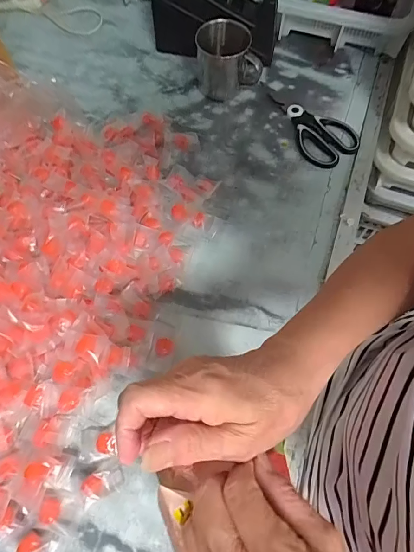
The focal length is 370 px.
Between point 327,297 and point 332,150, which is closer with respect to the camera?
point 327,297

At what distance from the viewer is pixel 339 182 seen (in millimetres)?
525

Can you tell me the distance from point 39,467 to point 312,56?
707 mm

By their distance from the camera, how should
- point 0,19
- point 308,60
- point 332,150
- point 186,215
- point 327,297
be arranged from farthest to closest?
point 0,19 > point 308,60 > point 332,150 > point 186,215 > point 327,297

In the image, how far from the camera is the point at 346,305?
0.28 m

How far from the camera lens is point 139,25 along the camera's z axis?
0.64 meters

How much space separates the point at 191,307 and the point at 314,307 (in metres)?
0.19

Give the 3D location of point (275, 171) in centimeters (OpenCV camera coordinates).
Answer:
(10.1, -15.3, 53.5)

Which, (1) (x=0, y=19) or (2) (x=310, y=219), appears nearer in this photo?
(2) (x=310, y=219)

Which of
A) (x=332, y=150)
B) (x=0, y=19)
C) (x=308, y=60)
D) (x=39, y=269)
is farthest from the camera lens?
(x=0, y=19)

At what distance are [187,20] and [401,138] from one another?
0.37m

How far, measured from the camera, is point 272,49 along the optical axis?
624mm

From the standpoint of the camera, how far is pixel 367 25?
0.57 meters

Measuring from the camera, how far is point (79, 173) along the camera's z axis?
51.6 cm

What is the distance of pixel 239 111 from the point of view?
588 millimetres

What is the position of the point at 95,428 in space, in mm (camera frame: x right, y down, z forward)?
(-120, 165, 394)

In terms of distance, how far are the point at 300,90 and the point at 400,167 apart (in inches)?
8.10

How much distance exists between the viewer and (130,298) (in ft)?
1.43

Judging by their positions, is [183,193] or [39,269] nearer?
[39,269]

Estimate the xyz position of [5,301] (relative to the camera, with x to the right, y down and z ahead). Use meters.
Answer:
(-0.224, 0.029, 0.405)

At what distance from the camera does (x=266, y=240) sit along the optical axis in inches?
19.25

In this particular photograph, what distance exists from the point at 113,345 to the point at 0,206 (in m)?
0.23

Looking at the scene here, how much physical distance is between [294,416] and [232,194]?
358 millimetres
